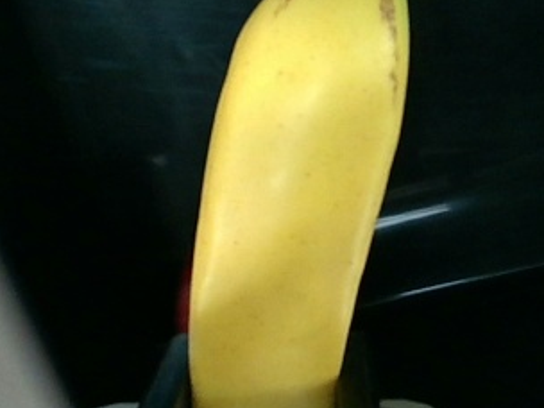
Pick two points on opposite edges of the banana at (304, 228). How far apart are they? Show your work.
Real size: about 3.4 cm
Edge pixels: (201, 210), (370, 241)
Size in pixels = sqrt((370 - 201)^2 + (241 - 210)^2) = 172 px
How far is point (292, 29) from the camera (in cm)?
12.8
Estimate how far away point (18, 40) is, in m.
0.298
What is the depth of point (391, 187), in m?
0.353
